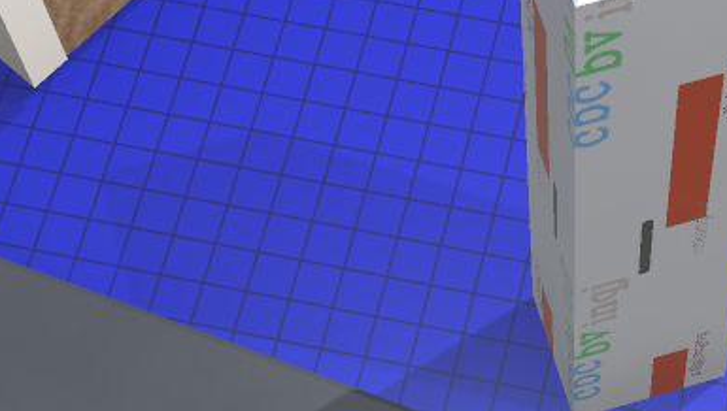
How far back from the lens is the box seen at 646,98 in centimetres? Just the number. 38.7
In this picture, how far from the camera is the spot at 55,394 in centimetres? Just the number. 52.9
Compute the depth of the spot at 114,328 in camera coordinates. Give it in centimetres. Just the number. 53.6
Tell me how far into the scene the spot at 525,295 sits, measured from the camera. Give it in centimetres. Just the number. 54.3
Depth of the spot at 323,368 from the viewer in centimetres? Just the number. 53.8
